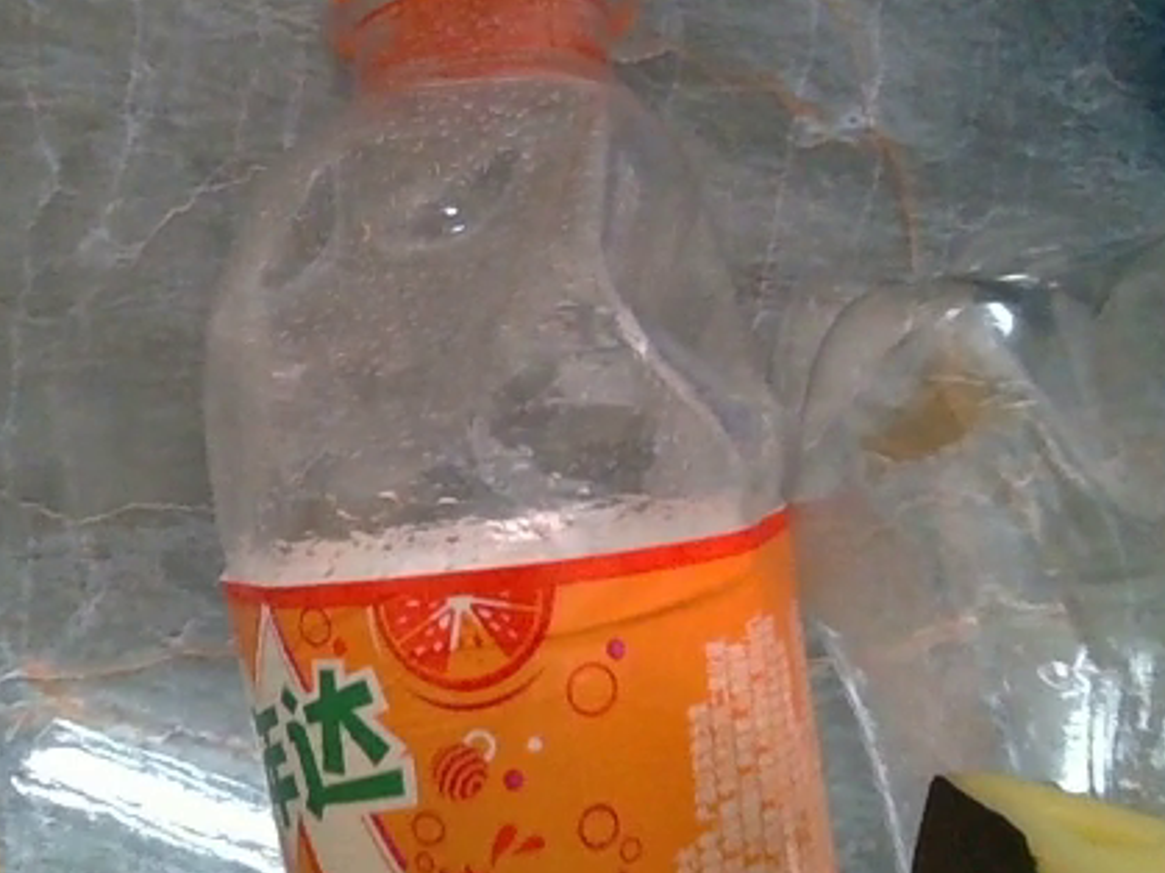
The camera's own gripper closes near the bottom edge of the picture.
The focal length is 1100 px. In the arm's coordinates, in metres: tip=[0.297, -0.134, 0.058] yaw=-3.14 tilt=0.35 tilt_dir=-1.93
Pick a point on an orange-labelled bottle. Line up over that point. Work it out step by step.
Orange-labelled bottle: at (507, 593)
Spot straight below the gripper: (450, 832)
Error right in the image ≈ 0.004 m
Error up in the image ≈ 0.022 m
Image right, in the arm's axes = (cos(yaw), sin(yaw)) = (cos(-3.14), sin(-3.14)) = (-1.000, -0.002)
Image up, in the arm's axes = (-sin(yaw), cos(yaw)) = (0.002, -1.000)
Move = error right × image right + error up × image up = 0.004 × (-1.000, -0.002) + 0.022 × (0.002, -1.000) = (-0.004, -0.022) m
New position = tip + move = (0.297, -0.134) + (-0.004, -0.022) = (0.293, -0.156) m
Distance to move = √((-0.004)² + (-0.022)²) = 0.022 m
Lined up before the move (within 0.02 m)? 0.022 ≥ 0.02, so no
